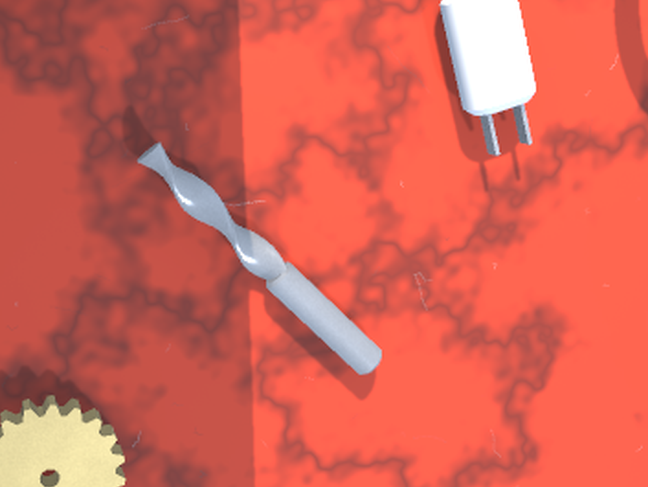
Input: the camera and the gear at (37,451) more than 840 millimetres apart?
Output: no
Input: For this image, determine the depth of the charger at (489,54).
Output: 369 millimetres
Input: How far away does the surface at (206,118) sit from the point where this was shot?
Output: 362 millimetres
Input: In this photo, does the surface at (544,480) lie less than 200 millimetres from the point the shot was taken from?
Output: no
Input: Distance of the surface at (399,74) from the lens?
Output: 380 millimetres
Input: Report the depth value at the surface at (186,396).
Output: 379 millimetres
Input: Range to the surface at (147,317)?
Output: 369 millimetres
